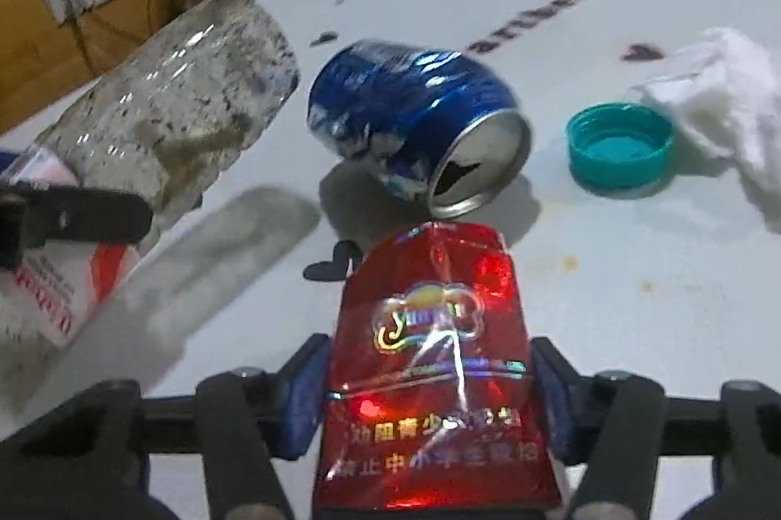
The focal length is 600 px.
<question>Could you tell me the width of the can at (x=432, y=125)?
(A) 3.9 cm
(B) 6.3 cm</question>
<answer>B</answer>
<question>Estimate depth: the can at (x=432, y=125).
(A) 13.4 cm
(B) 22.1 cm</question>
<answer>B</answer>
